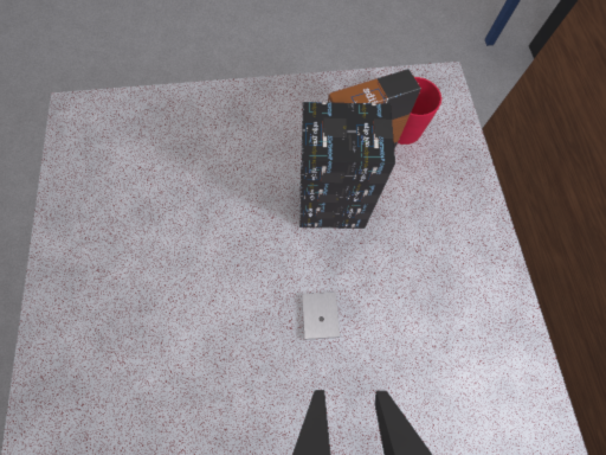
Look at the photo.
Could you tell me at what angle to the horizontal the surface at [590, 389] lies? about 90 degrees
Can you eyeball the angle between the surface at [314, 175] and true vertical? about 0 degrees
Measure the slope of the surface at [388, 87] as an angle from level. about 0 degrees
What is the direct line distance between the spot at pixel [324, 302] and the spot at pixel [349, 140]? about 25.3 cm
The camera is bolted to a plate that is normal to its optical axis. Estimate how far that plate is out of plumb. about 69 degrees
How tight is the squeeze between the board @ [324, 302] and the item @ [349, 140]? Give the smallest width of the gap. about 10.7 cm
